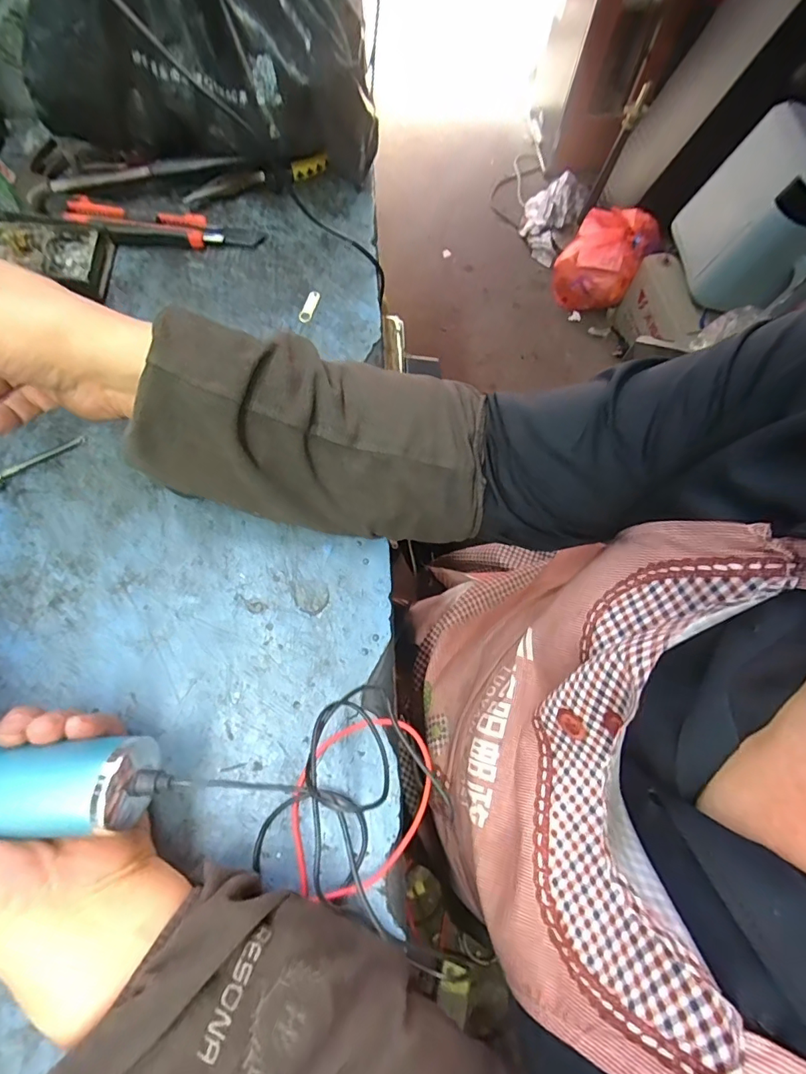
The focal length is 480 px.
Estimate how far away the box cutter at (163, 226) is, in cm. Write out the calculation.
Edge pixels: (61, 212), (264, 243)
True span across the view ≈ 18.9 cm
Apparent span = √((264 - 61)² + (243 - 212)²) = 205 px
Depth = focal length · true span / apparent span = 480 · 18.9 / 205 = 44.3 cm
